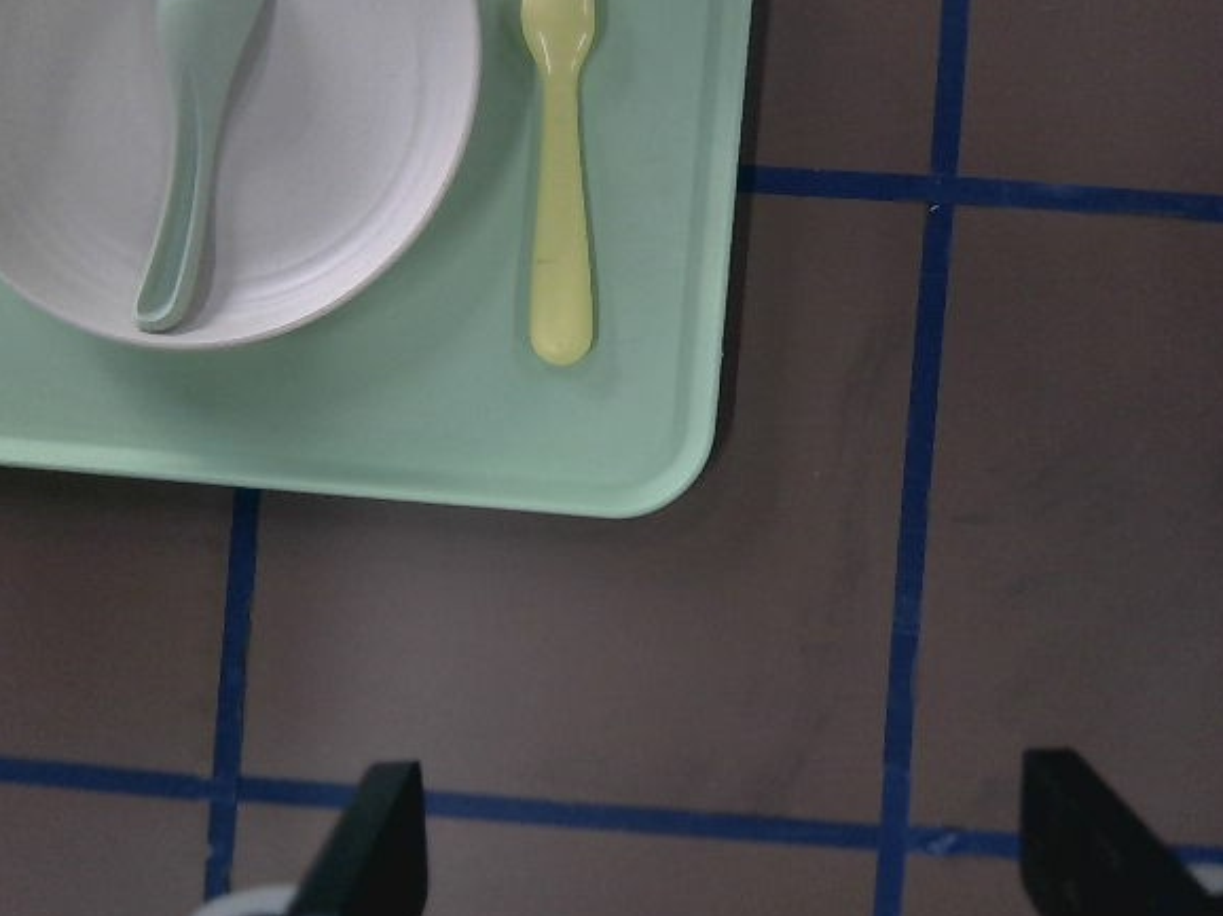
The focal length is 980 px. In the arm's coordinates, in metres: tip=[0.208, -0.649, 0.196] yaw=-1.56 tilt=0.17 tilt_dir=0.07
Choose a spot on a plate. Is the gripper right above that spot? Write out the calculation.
Plate: at (367, 104)
Going straight down, the gripper lands at: (688, 619)
Gap right in the picture: about -0.110 m
Gap up in the picture: about 0.185 m
Picture right, in the arm's axes = (cos(yaw), sin(yaw)) = (cos(-1.56), sin(-1.56)) = (0.011, -1.000)
Picture up, in the arm's axes = (-sin(yaw), cos(yaw)) = (1.000, 0.011)
Move = gap right * picture right + gap up * picture up = -0.110 * (0.011, -1.000) + 0.185 * (1.000, 0.011) = (0.184, 0.112) m
New position = tip + move = (0.208, -0.649) + (0.184, 0.112) = (0.392, -0.537) m
Length of the move = sqrt(0.184^2 + 0.112^2) = 0.215 m
Lined up (within 0.02 m)? 0.215 >= 0.02, so no
